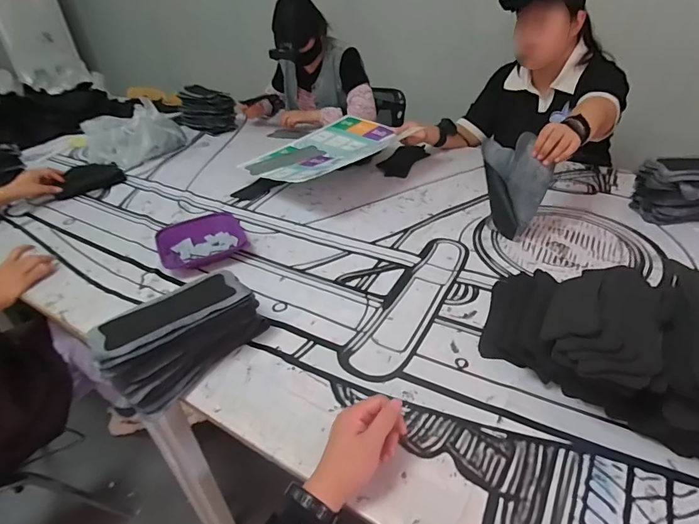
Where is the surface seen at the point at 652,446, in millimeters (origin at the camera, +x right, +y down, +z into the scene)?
(394, 240, 535)

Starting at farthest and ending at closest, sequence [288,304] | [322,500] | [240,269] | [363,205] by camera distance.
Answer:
1. [363,205]
2. [240,269]
3. [288,304]
4. [322,500]

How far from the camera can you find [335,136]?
4.489 ft

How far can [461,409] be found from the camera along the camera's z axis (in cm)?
59.6

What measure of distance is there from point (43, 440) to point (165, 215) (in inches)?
25.60

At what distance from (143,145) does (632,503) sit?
1.660 metres

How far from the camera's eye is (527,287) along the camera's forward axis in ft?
2.350

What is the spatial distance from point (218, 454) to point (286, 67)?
1.607 meters

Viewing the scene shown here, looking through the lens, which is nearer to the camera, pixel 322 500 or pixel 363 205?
pixel 322 500

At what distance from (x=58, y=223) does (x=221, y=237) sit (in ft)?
1.896

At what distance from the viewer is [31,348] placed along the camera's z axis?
107.5 centimetres

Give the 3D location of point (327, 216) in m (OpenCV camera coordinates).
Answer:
(-0.058, -0.123, 1.107)

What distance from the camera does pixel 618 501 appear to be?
48.1cm

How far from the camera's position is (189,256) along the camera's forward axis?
0.971 metres

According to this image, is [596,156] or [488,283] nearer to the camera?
[488,283]

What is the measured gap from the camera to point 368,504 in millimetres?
496

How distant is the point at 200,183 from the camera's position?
1.342m

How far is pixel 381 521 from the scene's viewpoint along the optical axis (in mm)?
476

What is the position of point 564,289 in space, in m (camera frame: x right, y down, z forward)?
(0.345, 0.044, 0.659)

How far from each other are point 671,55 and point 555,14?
1336 millimetres

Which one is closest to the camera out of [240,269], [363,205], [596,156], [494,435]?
[494,435]

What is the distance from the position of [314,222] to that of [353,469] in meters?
0.704

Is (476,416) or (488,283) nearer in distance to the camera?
(476,416)
